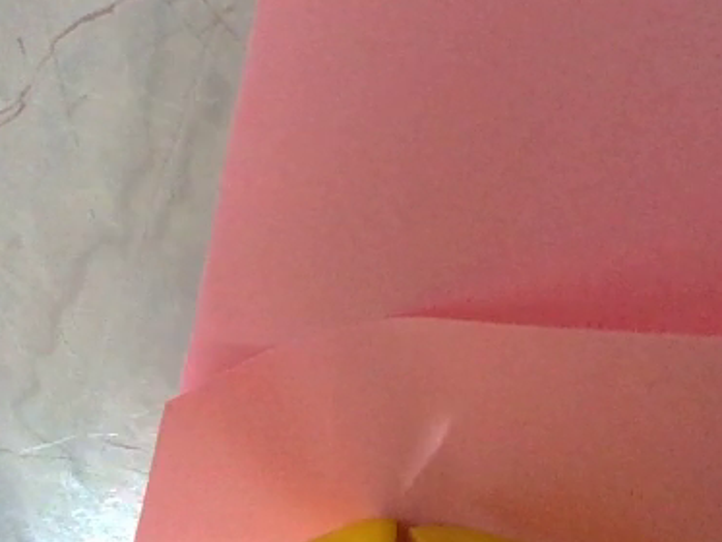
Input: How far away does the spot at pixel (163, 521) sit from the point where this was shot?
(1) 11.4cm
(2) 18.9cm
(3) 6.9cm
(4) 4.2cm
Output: 1
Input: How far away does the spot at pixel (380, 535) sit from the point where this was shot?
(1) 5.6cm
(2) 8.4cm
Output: 2
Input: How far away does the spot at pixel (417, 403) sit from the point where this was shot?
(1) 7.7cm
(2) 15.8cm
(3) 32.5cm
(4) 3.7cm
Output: 1
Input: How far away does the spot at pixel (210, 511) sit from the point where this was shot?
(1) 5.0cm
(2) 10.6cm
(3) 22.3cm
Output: 2
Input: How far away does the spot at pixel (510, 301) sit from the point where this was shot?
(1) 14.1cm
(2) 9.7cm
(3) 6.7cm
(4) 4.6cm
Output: 3
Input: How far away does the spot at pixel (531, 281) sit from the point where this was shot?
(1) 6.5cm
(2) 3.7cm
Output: 1
